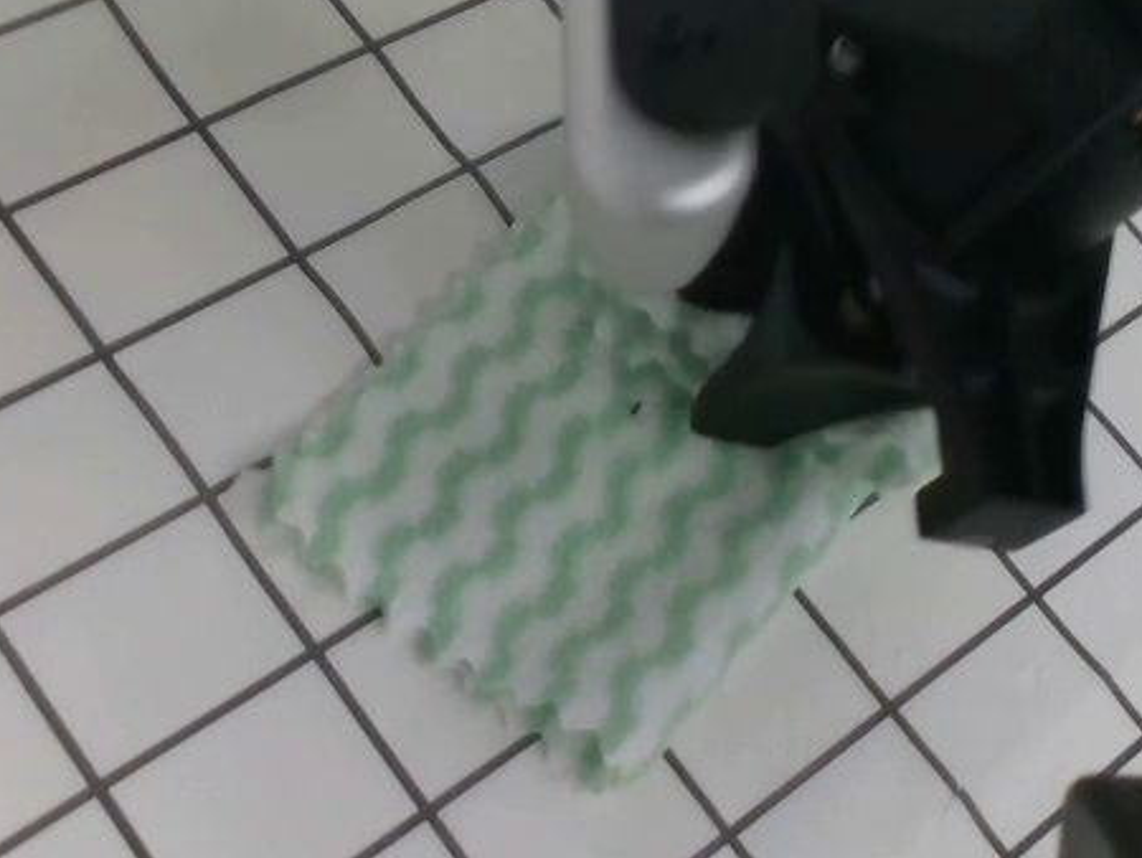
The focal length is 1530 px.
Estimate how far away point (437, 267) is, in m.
0.35
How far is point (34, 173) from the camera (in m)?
0.34
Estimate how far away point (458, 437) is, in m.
0.33
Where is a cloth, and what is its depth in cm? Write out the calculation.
Pixel: (516, 493)
Edges: (435, 318), (759, 625)
Span in the image = sqrt((759 - 435)^2 + (625 - 318)^2) = 446 px
True span ≈ 9.9 cm
Distance = focal length * true span / span in the image = 1530 * 9.9 / 446 = 34.0 cm
